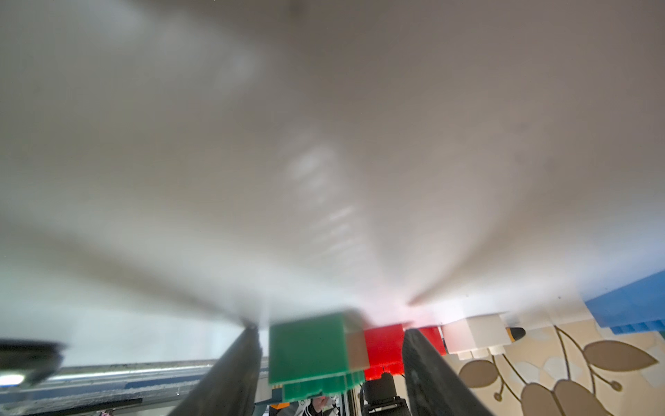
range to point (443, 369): 6.9 centimetres
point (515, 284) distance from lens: 10.6 centimetres
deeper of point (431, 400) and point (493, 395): Point (493, 395)
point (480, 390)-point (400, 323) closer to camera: Point (400, 323)
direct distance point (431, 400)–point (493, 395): 76.0 centimetres
